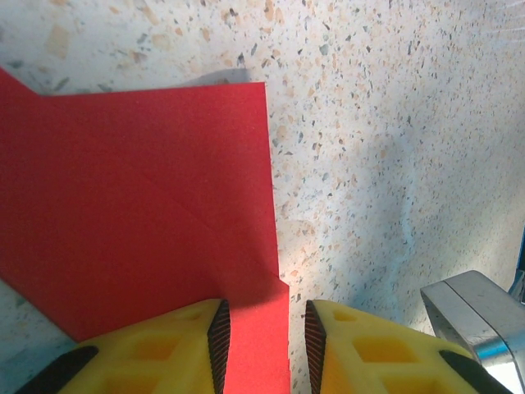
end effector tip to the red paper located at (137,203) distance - 0.049 m.
